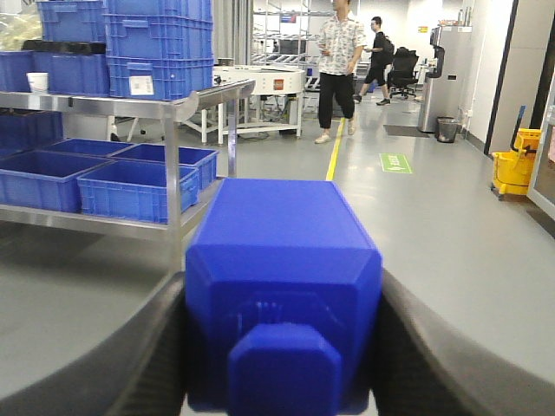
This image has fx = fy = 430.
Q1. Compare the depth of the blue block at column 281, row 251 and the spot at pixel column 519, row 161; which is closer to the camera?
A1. I'd say the blue block at column 281, row 251.

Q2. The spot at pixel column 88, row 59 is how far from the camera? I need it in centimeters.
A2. The camera is 170.1 cm from the spot at pixel column 88, row 59.

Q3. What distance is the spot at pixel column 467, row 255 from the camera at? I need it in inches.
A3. Close to 96.6 in.

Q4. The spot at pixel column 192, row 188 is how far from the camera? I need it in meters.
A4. 1.915 m.

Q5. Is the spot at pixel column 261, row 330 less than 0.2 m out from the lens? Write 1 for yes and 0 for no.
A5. 1

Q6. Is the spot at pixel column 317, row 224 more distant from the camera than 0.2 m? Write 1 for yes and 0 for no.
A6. 0

